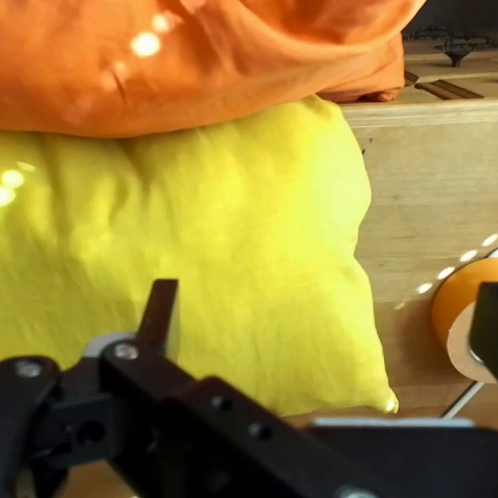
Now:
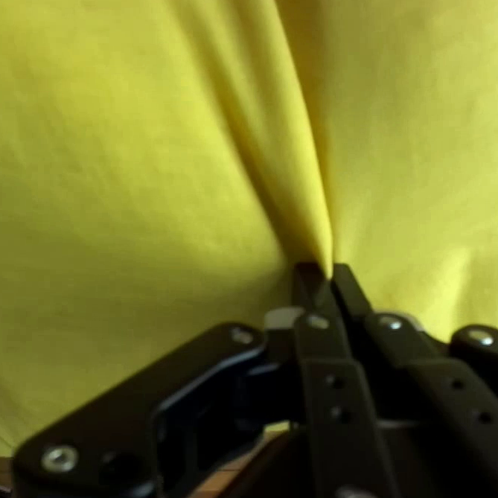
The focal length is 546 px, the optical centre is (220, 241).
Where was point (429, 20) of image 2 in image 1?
[170, 216]
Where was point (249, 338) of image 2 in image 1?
on the gripper
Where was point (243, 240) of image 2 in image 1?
[111, 307]
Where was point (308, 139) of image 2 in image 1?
[130, 264]
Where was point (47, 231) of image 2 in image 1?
[29, 310]
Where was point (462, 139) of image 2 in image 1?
[194, 259]
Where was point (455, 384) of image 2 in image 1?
on the gripper
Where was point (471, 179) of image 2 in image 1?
[203, 274]
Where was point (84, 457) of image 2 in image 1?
on the gripper
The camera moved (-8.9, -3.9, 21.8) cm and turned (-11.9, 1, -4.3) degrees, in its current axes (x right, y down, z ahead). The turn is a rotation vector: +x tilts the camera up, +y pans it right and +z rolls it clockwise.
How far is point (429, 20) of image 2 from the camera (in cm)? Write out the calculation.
Same point in image 1: (170, 216)
Lens distortion: small
Corrected for the turn = (170, 216) rotated by (11.9, -1, 4.3) degrees = (165, 95)
Shift in x = 165 - 429 = -264 px
Pixels from centre = 165 - 220 = -55 px
Depth = (focal length · move right - pixels from centre · move ahead) / shift = (546 · (-8.9) - (-55) · 21.8) / (-264) = (-4859.4 - (-1199)) / (-264) = -3660.4 / (-264) = 13.9 cm
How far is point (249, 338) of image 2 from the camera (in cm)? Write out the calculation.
Same point in image 1: it moves with the camera, so can't triangulate
Depth by eye ≈ 11.9 cm
